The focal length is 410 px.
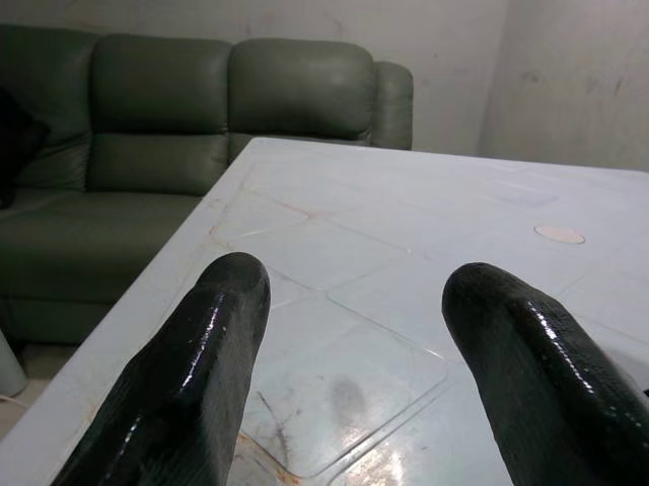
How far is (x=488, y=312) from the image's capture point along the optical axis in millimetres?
84

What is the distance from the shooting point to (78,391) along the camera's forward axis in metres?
0.204

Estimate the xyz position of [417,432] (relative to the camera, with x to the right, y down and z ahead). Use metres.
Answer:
(0.043, 0.089, 0.194)

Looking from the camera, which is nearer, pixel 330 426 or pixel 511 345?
pixel 511 345

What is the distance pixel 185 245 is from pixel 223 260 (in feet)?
0.930

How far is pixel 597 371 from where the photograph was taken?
6.2 centimetres

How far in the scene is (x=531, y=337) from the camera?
0.070 m

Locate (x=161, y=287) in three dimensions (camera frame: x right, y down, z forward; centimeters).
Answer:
(-11.9, 3.2, 29.9)

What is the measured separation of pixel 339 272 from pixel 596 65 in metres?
1.160

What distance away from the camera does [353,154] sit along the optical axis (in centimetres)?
78.2

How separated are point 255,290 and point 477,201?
49.8cm

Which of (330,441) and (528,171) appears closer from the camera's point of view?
(330,441)

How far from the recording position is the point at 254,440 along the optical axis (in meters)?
0.183

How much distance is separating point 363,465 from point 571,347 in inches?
5.41

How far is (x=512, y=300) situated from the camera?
0.079 meters

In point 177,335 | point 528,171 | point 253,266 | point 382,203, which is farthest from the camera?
point 528,171

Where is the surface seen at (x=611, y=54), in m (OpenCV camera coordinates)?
(0.726, -0.479, 1.048)

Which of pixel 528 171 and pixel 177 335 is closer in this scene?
pixel 177 335

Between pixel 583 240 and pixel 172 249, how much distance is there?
1.344ft

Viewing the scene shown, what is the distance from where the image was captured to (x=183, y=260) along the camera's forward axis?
338 millimetres

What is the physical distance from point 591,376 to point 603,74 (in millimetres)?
1304

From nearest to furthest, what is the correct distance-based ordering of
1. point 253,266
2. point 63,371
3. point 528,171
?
point 253,266 → point 63,371 → point 528,171

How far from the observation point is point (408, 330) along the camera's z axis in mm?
267
